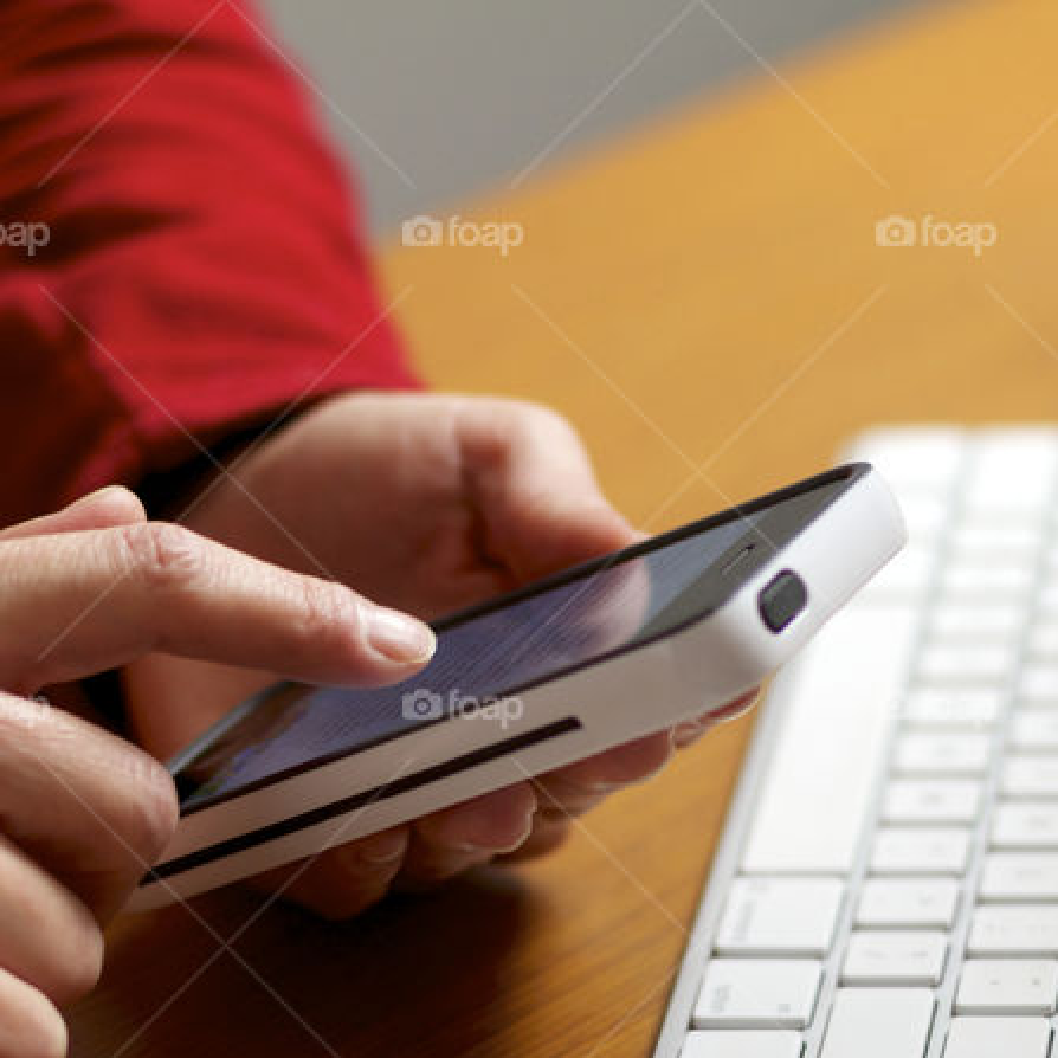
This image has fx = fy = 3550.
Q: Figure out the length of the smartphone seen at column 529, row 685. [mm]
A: 137 mm
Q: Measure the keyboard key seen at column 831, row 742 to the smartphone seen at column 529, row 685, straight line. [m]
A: 0.116 m
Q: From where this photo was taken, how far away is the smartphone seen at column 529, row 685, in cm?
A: 55.1 cm
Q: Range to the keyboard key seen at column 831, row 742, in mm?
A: 651 mm
